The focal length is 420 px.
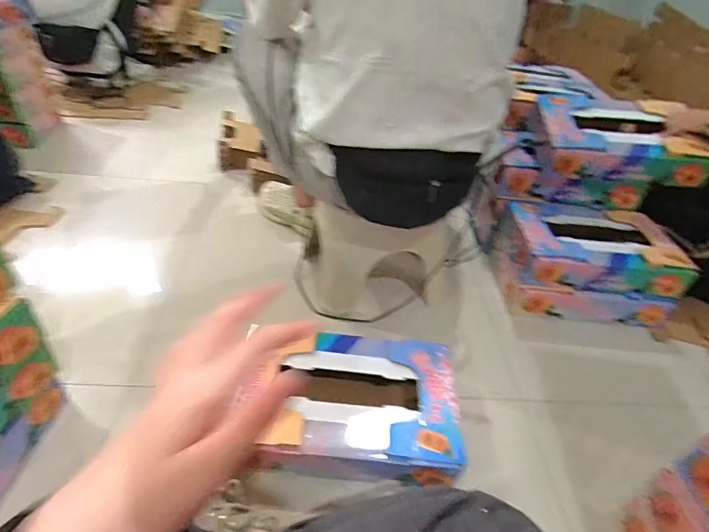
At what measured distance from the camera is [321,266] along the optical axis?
3.291ft

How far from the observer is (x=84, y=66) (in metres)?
1.836

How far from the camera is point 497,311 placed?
1.094m

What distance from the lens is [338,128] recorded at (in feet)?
2.413

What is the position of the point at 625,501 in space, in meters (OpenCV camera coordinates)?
(0.446, 0.388, 0.687)

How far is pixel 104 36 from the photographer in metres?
1.752

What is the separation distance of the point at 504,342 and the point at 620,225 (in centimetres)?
47.2

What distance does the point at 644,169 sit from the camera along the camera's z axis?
1066 millimetres

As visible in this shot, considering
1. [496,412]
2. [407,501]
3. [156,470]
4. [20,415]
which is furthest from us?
[496,412]

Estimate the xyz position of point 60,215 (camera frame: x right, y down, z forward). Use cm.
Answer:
(-90.4, -15.4, 128.3)

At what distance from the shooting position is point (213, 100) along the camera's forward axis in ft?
6.342

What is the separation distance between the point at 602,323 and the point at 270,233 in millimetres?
952

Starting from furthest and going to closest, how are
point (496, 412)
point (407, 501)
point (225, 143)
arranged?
1. point (225, 143)
2. point (496, 412)
3. point (407, 501)

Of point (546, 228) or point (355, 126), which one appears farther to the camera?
point (546, 228)

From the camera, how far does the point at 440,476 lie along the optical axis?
2.258 ft

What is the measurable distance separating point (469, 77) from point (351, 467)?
67.2 cm

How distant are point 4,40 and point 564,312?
6.071 ft

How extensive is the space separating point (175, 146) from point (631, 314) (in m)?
1.724

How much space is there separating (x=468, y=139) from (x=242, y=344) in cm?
64.5

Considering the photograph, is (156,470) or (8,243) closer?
(156,470)

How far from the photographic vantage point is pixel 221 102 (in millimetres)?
1922

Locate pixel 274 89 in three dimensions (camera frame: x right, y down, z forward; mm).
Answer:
(-175, -387, 914)
